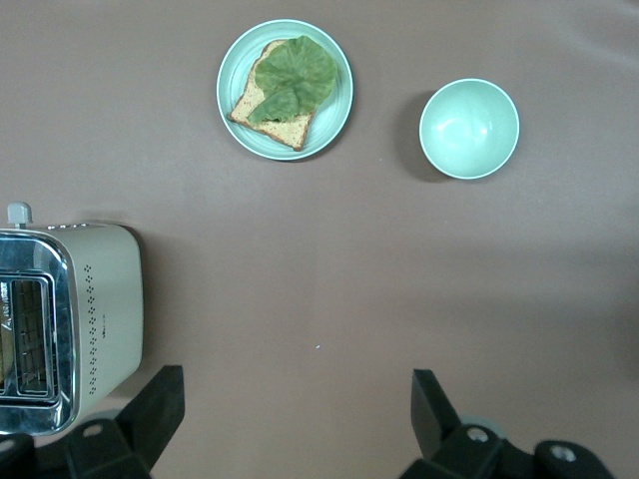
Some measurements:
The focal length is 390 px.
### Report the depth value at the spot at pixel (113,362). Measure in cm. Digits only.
52.7

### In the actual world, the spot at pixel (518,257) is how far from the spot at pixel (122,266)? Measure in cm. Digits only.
58.9

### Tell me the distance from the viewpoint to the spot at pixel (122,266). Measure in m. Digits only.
0.547

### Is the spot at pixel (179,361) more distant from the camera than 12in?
yes

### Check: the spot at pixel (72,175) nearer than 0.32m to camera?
no

